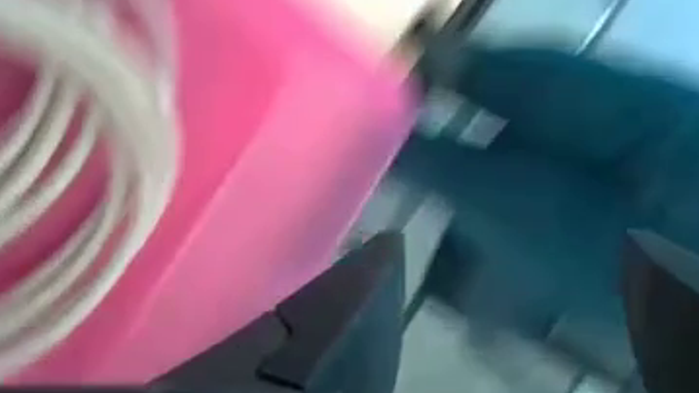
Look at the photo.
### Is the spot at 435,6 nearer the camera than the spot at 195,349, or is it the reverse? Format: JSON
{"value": "spot at 195,349"}

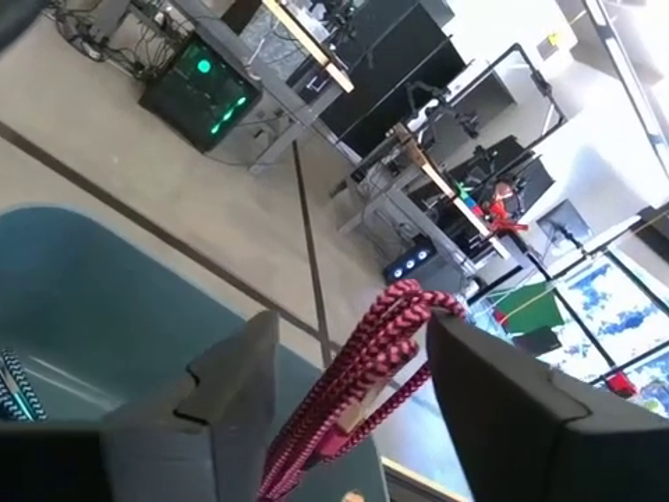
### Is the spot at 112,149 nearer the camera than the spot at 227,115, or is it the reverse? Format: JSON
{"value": "spot at 112,149"}

